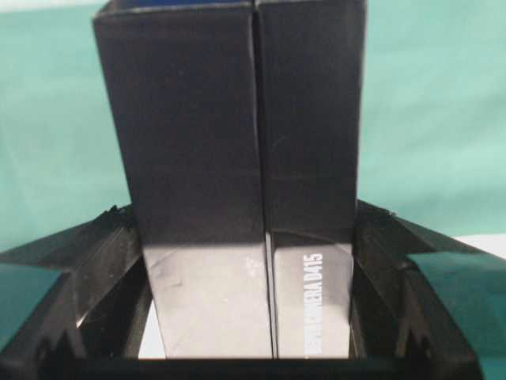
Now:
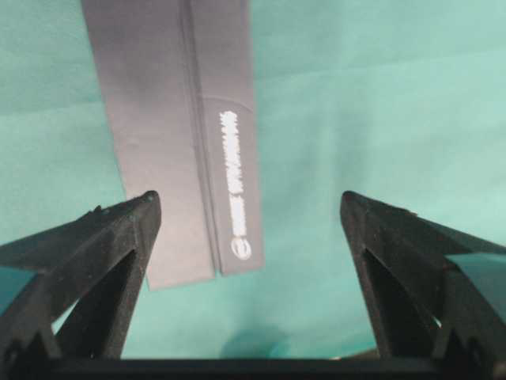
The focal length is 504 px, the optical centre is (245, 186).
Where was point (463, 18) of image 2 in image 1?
[378, 28]
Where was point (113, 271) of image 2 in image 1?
on the gripper
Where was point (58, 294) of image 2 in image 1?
on the gripper
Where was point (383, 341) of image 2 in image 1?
on the gripper
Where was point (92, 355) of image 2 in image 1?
on the gripper
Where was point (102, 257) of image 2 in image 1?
on the gripper
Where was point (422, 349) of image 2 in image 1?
on the gripper
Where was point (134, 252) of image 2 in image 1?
on the gripper
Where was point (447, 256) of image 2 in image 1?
on the gripper
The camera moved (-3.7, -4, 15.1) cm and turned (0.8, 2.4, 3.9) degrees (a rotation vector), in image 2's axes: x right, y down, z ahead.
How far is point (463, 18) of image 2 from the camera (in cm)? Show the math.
Same point in image 1: (378, 28)
Lens distortion: small
Corrected for the turn = (378, 28) rotated by (-0.8, -2.4, -3.9) degrees = (345, 29)
Parallax in x = 345 - 463 = -118 px
Pixels from centre = 345 - 245 = 100 px
Depth = (focal length * move right - pixels from centre * move ahead) / parallax = (504 * (-3.7) - 100 * 15.1) / (-118) = (-1864.8 - 1510) / (-118) = -3374.8 / (-118) = 28.6 cm
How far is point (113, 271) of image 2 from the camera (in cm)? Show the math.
Same point in image 1: it moves with the camera, so can't triangulate
Depth: about 14.1 cm
